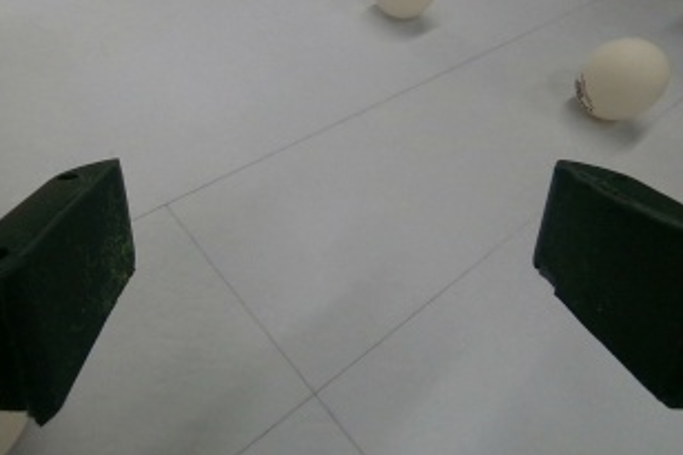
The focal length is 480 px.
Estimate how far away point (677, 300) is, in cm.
6.8
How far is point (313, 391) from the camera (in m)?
0.15
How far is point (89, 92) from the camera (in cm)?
22.4
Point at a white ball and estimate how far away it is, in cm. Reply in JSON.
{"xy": [622, 83], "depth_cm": 23.0}
